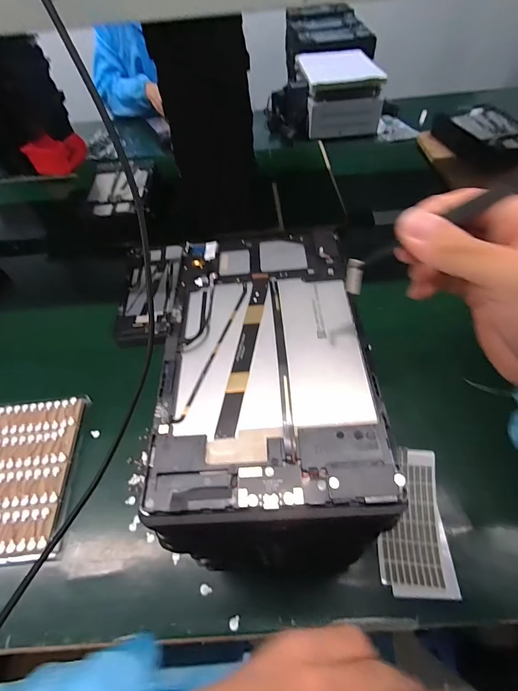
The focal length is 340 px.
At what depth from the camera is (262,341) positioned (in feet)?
0.83

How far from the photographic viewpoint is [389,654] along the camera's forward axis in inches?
21.78

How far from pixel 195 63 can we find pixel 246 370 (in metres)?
0.60

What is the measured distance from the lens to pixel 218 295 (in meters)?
0.29

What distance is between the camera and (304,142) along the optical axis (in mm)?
1001

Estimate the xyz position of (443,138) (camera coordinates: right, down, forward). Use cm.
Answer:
(49.4, -55.3, 90.3)

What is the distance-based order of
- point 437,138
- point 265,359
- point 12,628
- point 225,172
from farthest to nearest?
point 437,138, point 225,172, point 12,628, point 265,359

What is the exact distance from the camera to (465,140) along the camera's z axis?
853mm

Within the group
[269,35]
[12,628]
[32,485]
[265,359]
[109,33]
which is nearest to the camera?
[265,359]

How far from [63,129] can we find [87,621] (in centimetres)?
134.9

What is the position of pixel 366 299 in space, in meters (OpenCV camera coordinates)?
(0.155, -0.066, 0.486)

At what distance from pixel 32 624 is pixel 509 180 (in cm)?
126.0

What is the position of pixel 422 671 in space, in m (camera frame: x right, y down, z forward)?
(0.429, 0.855, 0.886)

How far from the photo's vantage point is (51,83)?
41.01 inches

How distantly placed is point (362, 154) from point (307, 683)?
1177 millimetres

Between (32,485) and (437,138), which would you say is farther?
(437,138)

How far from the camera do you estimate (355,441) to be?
0.653ft

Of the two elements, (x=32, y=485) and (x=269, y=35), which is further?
(x=269, y=35)

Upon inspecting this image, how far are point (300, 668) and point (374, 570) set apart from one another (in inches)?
10.68

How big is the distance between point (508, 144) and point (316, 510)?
1022 mm

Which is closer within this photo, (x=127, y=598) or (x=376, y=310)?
(x=127, y=598)

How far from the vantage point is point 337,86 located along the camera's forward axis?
0.89m

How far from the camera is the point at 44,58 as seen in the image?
100.4 cm
